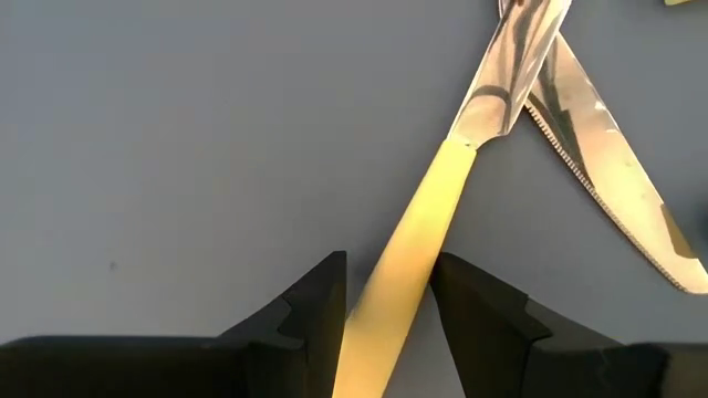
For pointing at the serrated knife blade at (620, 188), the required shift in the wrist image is up.
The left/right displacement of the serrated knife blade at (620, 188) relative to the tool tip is six centimetres to the right.
